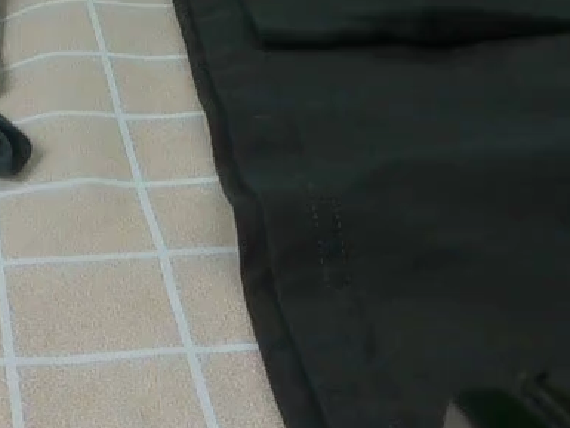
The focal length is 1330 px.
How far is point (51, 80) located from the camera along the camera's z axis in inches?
17.99

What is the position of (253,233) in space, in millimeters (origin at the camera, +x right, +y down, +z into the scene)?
(-9, 6, 392)

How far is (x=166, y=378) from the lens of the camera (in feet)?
1.14

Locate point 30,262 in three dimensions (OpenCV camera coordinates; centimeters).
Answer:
(-7.2, 1.4, 37.7)

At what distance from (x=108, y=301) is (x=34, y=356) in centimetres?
3.0

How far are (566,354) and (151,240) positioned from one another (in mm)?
115

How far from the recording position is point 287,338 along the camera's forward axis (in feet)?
1.18

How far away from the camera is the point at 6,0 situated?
1.664ft

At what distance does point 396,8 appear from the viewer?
50.1 cm

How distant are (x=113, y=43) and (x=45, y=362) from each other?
0.551 feet

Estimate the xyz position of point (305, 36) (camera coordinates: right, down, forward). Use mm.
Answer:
(7, -64, 487)

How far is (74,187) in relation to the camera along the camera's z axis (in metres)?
0.41

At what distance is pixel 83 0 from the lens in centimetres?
50.7

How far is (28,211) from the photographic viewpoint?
1.299ft

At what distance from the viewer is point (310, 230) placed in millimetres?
394
